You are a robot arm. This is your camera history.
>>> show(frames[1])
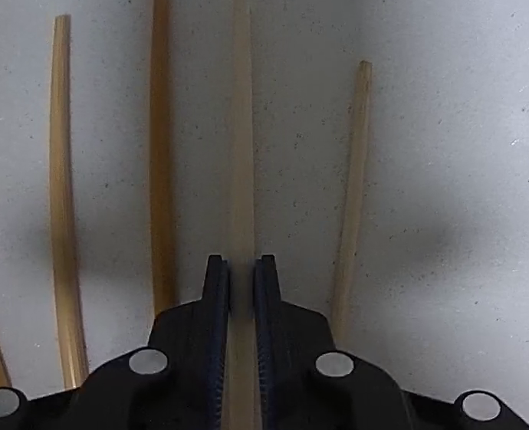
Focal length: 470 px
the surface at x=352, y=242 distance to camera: 0.136 metres
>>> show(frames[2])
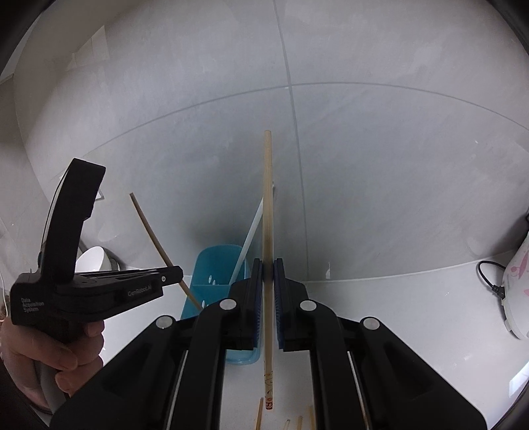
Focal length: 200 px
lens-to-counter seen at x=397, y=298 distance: 0.305 metres
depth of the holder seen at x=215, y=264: 0.322 metres
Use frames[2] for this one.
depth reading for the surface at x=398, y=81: 0.143 metres
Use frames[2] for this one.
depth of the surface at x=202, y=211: 0.294 metres
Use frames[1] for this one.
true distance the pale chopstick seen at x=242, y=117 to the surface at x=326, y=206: 0.036 metres
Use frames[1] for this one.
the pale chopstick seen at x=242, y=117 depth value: 0.135 metres
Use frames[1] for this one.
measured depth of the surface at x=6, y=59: 0.131 metres
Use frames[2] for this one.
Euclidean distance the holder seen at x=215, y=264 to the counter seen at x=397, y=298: 0.338 metres
